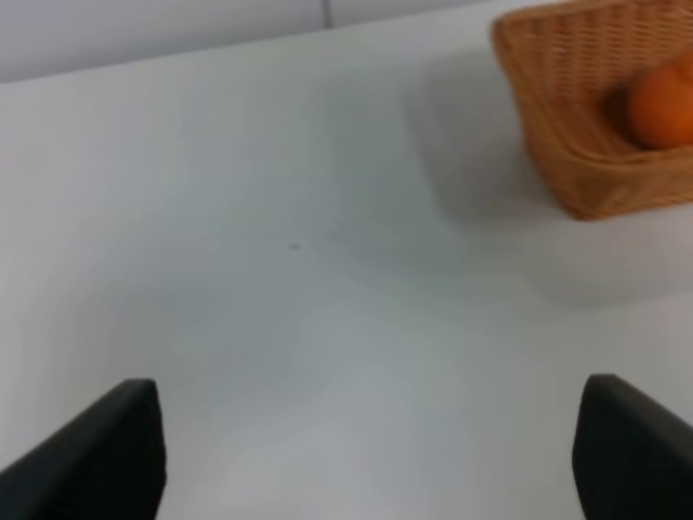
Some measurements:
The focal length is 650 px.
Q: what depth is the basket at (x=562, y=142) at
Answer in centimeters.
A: I'd estimate 43.1 cm.
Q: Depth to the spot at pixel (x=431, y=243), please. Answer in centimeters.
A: It's about 50.6 cm away.
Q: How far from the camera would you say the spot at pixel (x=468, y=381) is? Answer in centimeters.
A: Roughly 43.0 cm.
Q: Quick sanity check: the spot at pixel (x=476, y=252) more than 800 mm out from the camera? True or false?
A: False.
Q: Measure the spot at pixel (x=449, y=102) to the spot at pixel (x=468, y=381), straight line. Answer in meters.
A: I get 0.290 m.
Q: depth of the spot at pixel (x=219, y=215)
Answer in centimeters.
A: Maybe 54.6 cm.
